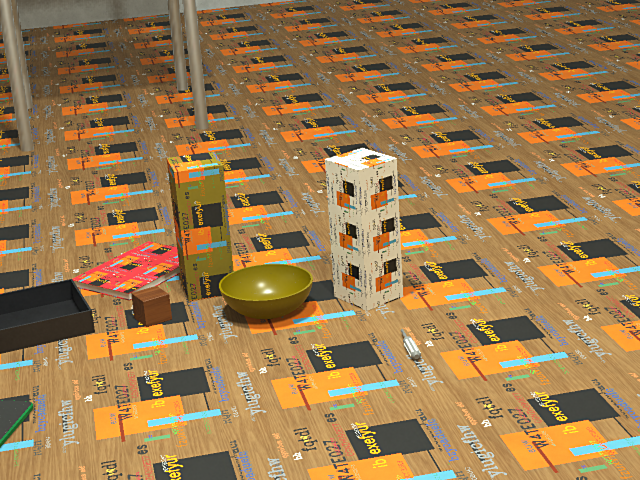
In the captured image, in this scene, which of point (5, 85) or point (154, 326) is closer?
point (154, 326)

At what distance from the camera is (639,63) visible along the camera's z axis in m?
3.02

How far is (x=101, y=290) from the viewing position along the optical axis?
189.7 cm

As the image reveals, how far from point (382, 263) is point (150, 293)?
1.098ft

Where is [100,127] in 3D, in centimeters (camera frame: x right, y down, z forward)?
(-49.5, -25.4, 280.4)

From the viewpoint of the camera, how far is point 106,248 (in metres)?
2.08

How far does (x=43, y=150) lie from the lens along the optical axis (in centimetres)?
266.0

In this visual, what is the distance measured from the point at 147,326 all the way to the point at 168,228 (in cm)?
40.6

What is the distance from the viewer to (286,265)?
1.83 m

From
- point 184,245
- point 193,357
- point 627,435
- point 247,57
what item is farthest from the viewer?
point 247,57

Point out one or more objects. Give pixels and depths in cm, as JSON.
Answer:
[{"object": "screwdriver", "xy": [411, 346], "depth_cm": 162.6}, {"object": "bowl", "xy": [266, 287], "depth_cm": 183.6}]

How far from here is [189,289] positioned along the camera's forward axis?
183.9cm

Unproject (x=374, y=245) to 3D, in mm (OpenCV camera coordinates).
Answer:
(77, 8, 1747)

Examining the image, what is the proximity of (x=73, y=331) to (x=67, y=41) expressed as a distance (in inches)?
85.64

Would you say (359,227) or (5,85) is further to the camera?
(5,85)

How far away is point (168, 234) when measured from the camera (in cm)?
212.1

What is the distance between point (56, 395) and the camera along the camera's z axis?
1592mm

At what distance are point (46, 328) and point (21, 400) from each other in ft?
0.56
